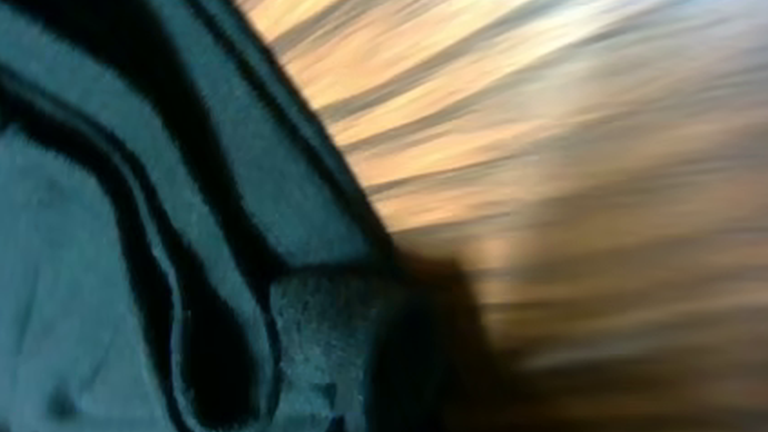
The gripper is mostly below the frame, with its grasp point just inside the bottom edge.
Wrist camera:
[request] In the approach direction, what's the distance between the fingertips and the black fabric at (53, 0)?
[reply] Ignoring sideways offset, the black fabric at (53, 0) is ahead of the fingertips along the gripper's axis by 1.7 cm.
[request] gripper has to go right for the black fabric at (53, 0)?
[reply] no
